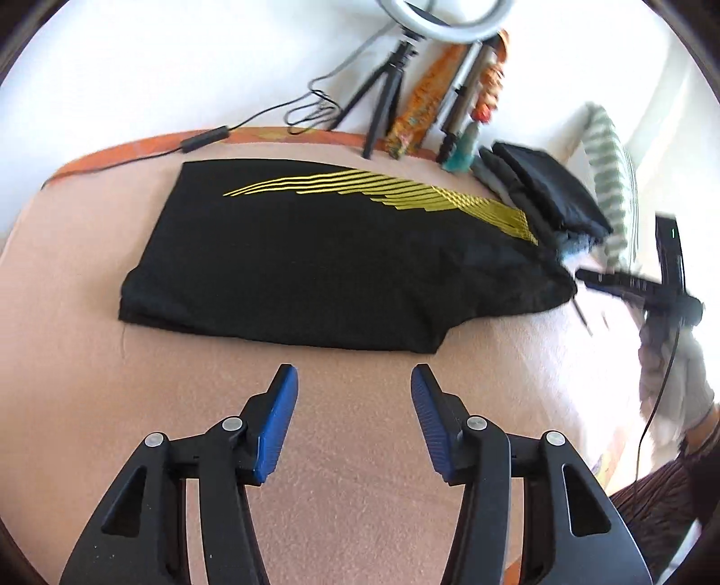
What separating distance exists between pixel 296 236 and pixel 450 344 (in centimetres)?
15.0

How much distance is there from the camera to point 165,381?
13.0 cm

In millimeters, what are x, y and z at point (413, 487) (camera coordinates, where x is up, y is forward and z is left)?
(-112, 133, -35)

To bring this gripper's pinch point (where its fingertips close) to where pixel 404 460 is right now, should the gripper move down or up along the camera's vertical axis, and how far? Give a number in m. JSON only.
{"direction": "down", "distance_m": 0.063}

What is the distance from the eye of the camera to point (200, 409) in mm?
128

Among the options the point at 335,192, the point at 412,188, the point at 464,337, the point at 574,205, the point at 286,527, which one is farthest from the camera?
the point at 574,205

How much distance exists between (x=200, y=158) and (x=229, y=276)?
8.46 inches

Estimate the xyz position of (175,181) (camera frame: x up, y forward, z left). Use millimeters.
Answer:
(122, 228, 188)

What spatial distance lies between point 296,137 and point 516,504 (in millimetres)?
500

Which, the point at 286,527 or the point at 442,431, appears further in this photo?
the point at 286,527

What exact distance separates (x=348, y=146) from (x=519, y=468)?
431 millimetres

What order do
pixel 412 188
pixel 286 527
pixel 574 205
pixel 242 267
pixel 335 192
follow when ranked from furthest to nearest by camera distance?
pixel 574 205 → pixel 412 188 → pixel 335 192 → pixel 242 267 → pixel 286 527

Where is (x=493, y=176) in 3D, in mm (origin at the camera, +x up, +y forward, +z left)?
(231, 446, -267)

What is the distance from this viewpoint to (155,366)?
5.21 inches

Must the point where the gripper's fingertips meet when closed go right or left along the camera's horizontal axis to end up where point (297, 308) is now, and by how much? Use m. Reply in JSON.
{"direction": "left", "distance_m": 0.036}

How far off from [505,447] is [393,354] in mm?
125

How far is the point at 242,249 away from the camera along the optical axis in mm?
194

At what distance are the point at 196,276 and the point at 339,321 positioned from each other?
4.10 inches

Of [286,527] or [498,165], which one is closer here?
[286,527]

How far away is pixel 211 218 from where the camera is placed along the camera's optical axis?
20.5cm

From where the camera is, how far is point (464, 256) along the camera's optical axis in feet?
0.85

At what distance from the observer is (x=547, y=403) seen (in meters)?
0.20

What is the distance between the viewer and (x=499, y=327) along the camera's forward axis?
0.774ft

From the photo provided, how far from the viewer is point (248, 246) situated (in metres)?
0.20

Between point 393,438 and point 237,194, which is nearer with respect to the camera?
point 393,438

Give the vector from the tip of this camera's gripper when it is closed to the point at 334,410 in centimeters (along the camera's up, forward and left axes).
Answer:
(-3.1, 2.2, 1.1)

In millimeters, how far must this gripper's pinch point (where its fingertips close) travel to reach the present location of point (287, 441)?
57
